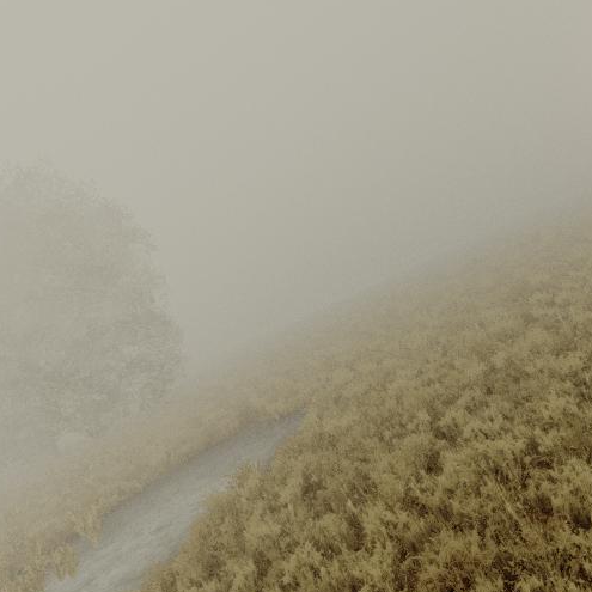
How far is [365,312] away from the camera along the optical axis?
2684 cm

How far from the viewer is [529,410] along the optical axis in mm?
6023

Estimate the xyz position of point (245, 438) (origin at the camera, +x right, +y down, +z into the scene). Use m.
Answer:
(-1.57, 4.39, 12.33)

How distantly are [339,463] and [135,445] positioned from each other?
445 inches

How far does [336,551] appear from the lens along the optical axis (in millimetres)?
5189

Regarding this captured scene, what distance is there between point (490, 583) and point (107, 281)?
20.7 meters

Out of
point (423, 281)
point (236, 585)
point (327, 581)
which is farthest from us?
point (423, 281)

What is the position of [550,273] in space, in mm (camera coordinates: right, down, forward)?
(9055, -843, 13632)

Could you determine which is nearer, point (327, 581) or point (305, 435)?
point (327, 581)

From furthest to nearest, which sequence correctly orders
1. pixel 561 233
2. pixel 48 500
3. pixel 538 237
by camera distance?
pixel 538 237, pixel 561 233, pixel 48 500

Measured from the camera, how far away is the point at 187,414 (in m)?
19.1

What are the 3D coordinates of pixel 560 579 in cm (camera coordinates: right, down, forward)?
(214, 228, 331)

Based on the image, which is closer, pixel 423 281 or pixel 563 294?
pixel 563 294

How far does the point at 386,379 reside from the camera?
1002 cm

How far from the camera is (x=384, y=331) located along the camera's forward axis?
53.6 ft

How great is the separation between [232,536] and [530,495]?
12.9ft

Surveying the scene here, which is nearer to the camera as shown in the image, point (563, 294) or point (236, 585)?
point (236, 585)

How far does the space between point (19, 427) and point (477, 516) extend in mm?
25510

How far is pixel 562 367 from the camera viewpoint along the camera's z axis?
20.7 ft

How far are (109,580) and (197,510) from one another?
6.29ft

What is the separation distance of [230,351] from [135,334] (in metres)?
33.3

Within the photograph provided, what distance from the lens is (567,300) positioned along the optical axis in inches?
388
